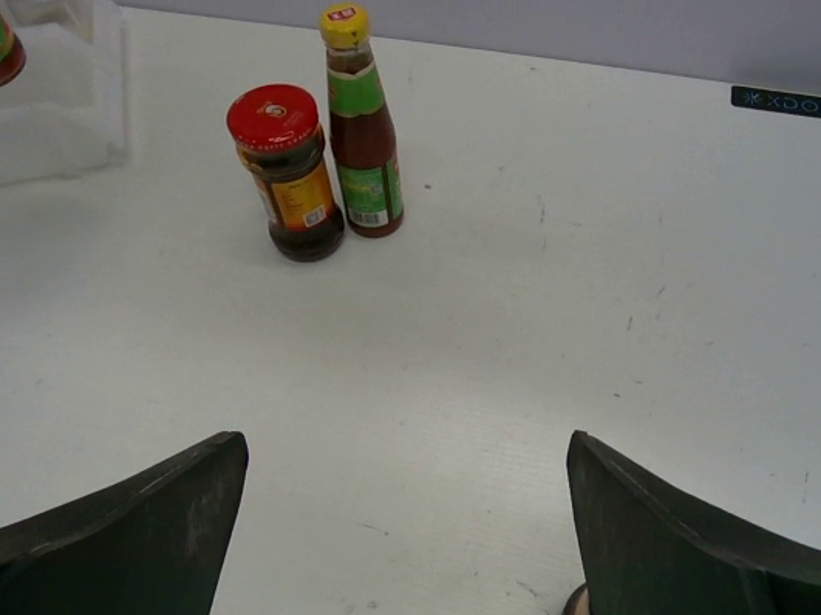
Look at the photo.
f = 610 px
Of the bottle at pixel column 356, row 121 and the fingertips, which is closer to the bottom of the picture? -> the fingertips
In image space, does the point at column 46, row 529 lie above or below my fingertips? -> below
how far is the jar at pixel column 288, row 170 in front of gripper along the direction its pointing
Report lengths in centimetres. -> 32 centimetres
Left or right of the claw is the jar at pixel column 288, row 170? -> left
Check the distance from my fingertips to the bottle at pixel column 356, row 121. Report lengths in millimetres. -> 362 millimetres
